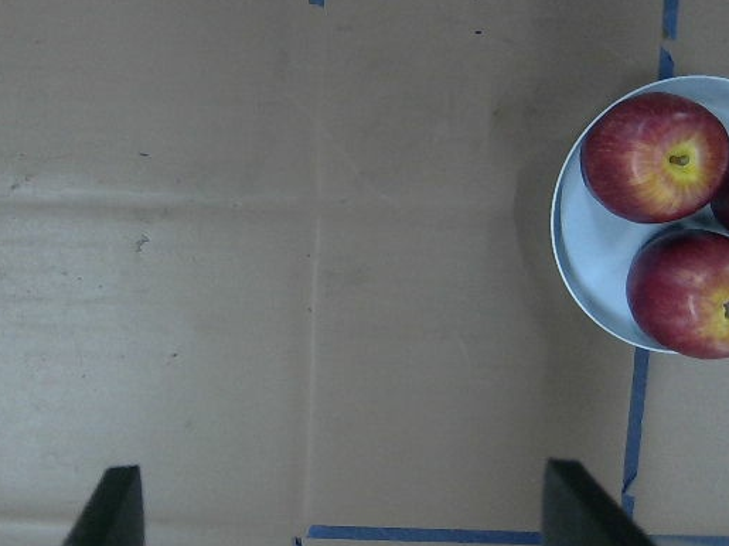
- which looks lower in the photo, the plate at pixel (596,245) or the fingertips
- The fingertips
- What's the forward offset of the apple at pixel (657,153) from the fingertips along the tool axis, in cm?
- Approximately 22.5cm
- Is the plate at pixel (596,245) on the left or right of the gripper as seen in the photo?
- Right
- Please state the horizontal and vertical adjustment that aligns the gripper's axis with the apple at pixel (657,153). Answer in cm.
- Right 19.9cm and up 8.9cm
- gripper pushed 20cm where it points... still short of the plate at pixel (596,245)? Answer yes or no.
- Yes
